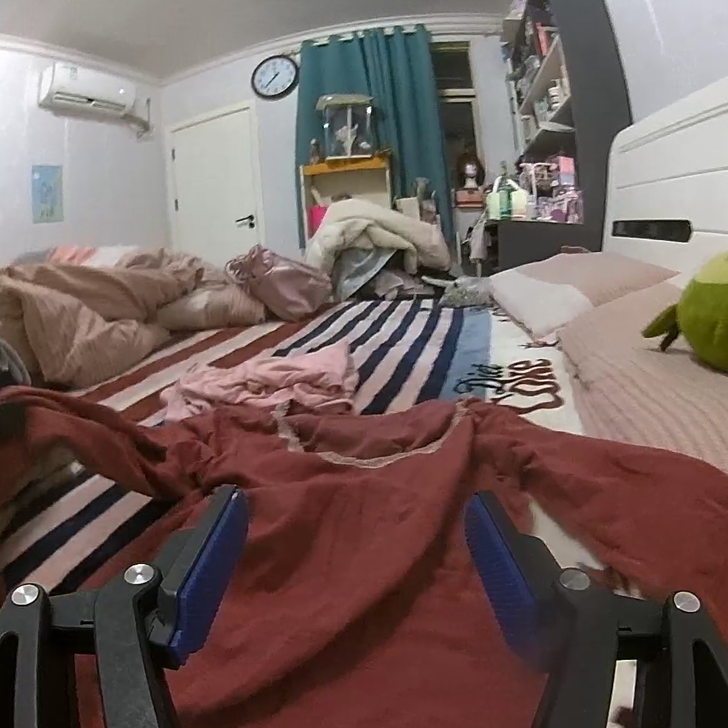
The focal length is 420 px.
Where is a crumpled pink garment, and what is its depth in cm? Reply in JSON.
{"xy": [268, 381], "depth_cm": 58.3}
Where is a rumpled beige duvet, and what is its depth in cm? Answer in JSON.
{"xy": [93, 307], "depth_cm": 78.1}
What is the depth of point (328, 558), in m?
0.268
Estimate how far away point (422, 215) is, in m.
2.662
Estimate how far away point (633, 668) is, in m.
0.147
